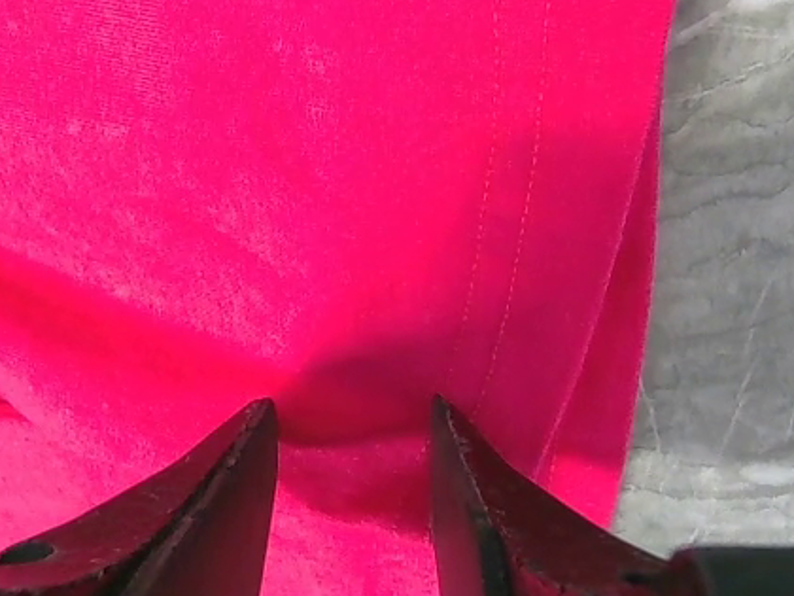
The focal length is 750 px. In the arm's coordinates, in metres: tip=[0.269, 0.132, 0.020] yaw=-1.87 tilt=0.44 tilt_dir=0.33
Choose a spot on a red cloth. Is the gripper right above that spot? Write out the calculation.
Red cloth: pixel (120, 169)
Where the gripper would land: (350, 419)
Error right in the picture ≈ -0.038 m
Error up in the picture ≈ 0.050 m
Picture right, in the arm's axes = (cos(yaw), sin(yaw)) = (cos(-1.87), sin(-1.87)) = (-0.295, -0.956)
Picture up, in the arm's axes = (-sin(yaw), cos(yaw)) = (0.956, -0.295)
Move = error right × picture right + error up × picture up = -0.038 × (-0.295, -0.956) + 0.050 × (0.956, -0.295) = (0.059, 0.022) m
Target = tip + move = (0.269, 0.132) + (0.059, 0.022) = (0.328, 0.154) m
Length of the move = √(0.059² + 0.022²) = 0.063 m
Lined up (within 0.02 m)? 0.063 ≥ 0.02, so no
